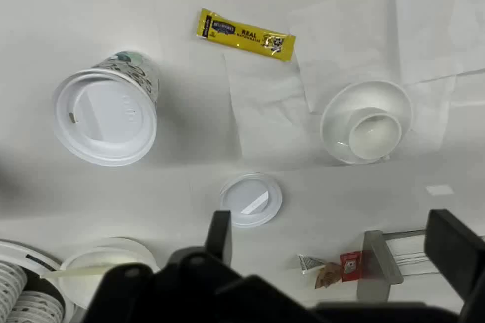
true length of the small yellow packet at (228, 32):
11 centimetres
camera-to-red packet at (351, 259) distance:
63 centimetres
the small yellow packet at (228, 32) → the red packet at (351, 259) length:
43 centimetres
